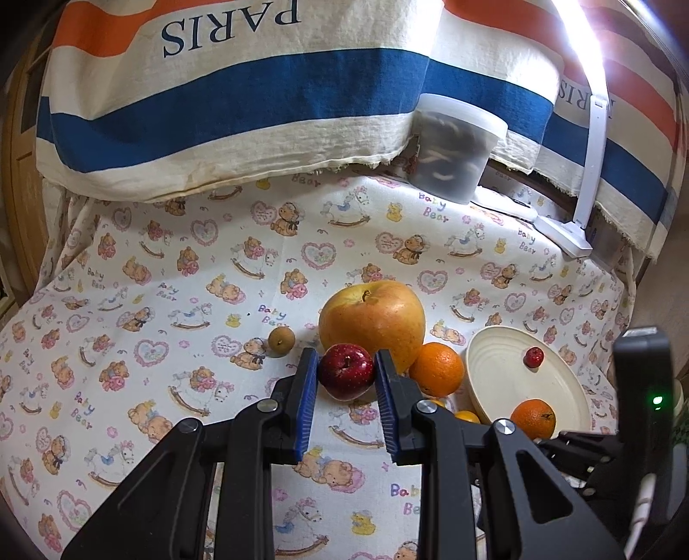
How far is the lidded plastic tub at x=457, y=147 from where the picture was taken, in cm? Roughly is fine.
about 22 centimeters
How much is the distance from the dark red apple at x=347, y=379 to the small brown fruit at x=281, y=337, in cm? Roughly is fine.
about 13 centimeters
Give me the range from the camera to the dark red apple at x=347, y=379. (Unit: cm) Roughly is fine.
about 11 centimeters
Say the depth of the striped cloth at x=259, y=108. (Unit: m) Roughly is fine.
about 0.17 meters
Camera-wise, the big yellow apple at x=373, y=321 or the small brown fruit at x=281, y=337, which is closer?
the big yellow apple
